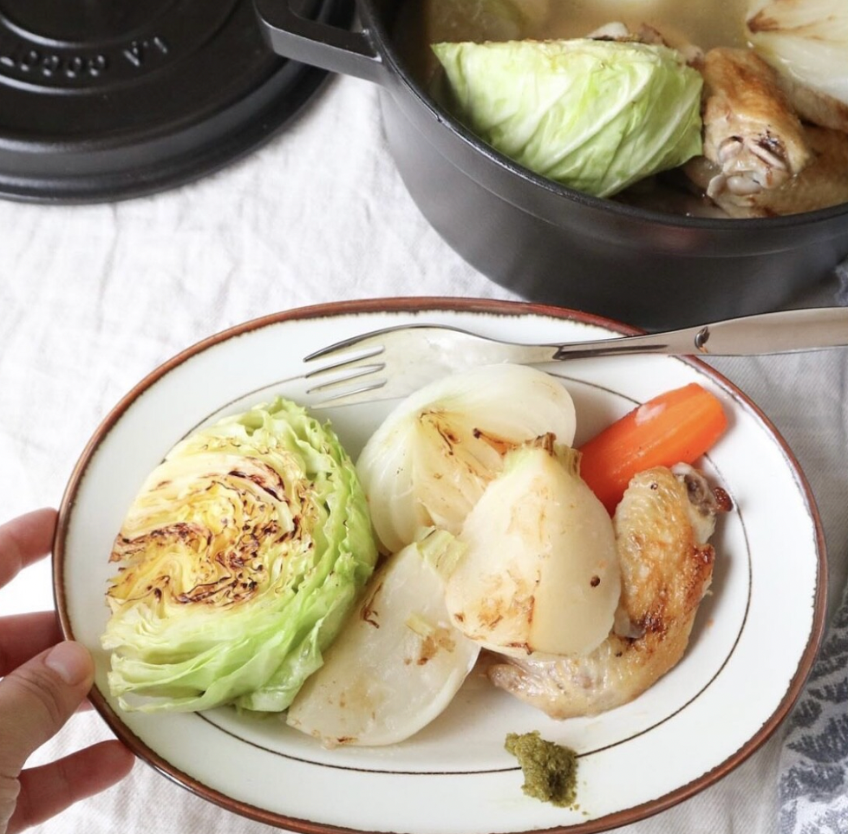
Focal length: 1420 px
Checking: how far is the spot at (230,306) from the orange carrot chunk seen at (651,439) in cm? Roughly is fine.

The vector from the spot at (230,306) to the orange carrot chunk seen at (651,439) has a length of 19 cm.

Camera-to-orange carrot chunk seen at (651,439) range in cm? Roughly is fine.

The picture puts the orange carrot chunk seen at (651,439) at a depth of 48 cm.

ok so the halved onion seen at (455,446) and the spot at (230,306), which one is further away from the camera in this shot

Checking the halved onion seen at (455,446) against the spot at (230,306), the farther from the camera turns out to be the spot at (230,306).

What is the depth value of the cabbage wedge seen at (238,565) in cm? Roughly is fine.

The distance from the camera to the cabbage wedge seen at (238,565) is 46 cm.

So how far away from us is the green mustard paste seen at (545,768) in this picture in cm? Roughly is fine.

The estimated depth of the green mustard paste seen at (545,768) from the camera is 44 cm.

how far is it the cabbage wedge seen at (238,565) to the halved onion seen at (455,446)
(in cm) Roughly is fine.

In the real scene, the cabbage wedge seen at (238,565) and the halved onion seen at (455,446) are separated by 8 cm, point to point.

